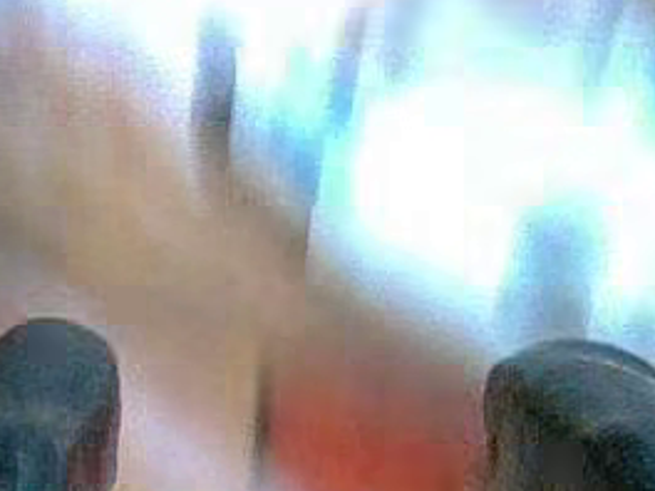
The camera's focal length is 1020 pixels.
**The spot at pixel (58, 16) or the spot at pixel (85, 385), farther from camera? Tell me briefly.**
The spot at pixel (58, 16) sits farther back.

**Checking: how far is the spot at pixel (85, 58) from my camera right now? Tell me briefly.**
Maybe 0.246 m.

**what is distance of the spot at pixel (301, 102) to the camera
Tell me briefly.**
That's 0.265 m.

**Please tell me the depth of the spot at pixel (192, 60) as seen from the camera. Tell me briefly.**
Its depth is about 0.256 m.

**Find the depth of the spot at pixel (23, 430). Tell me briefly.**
Depth: 0.073 m.

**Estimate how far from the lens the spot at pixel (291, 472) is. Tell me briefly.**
The camera is 0.245 m from the spot at pixel (291, 472).

